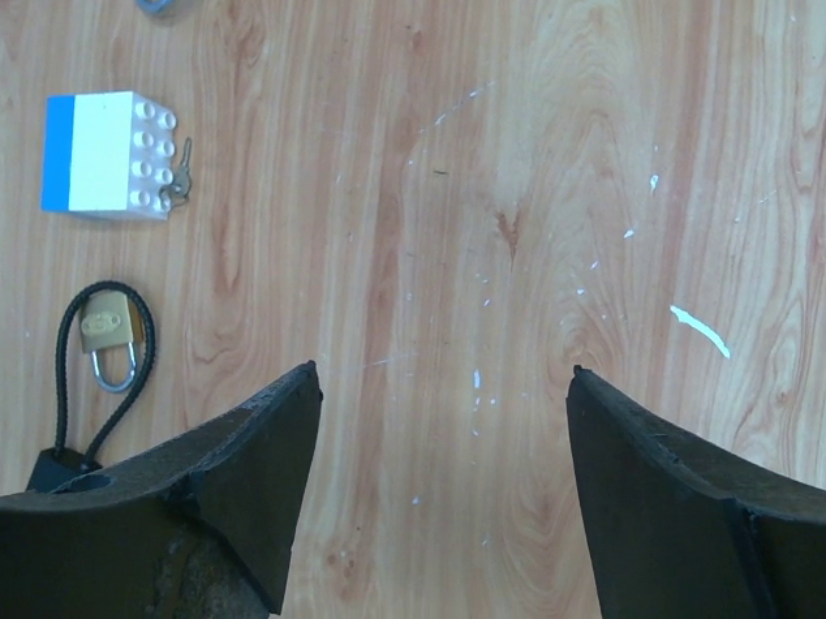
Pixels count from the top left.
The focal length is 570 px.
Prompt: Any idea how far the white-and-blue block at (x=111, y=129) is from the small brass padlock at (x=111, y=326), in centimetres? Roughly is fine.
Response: About 11 centimetres.

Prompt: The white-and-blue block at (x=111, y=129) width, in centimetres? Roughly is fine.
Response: About 7 centimetres.

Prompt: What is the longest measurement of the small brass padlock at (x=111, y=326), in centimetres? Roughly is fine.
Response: About 6 centimetres.

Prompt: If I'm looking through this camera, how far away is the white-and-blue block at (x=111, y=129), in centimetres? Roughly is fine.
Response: About 30 centimetres.

